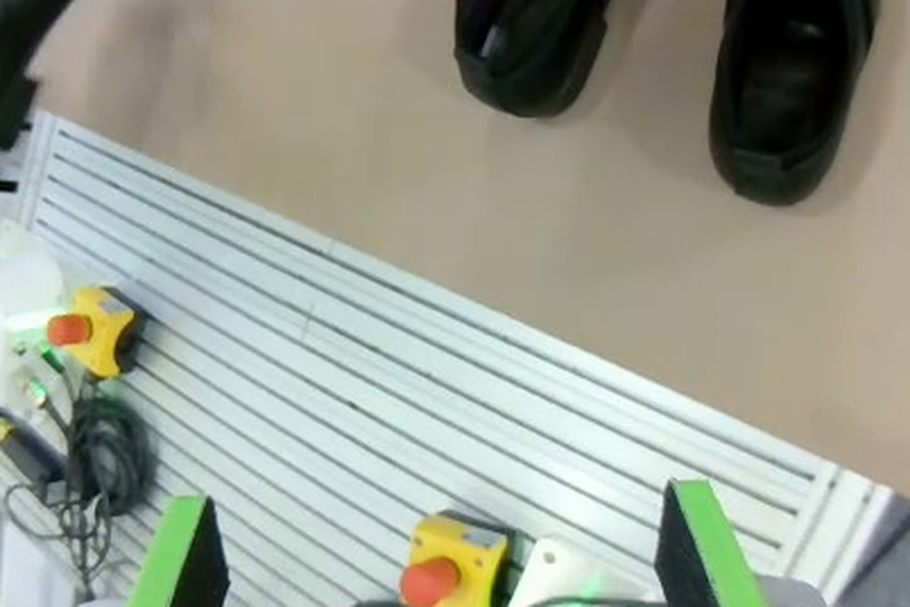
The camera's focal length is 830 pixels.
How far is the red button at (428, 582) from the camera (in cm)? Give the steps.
Physical size ≈ 4.9 cm
Endpoints: (401, 596), (456, 569)
Apparent size = √((456 - 401)² + (596 - 569)²) = 61 px
Distance = focal length · physical size / apparent size = 830 · 4.9 / 61 = 66.7 cm
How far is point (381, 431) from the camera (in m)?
0.75
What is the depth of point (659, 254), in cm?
48.9
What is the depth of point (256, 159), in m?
0.64
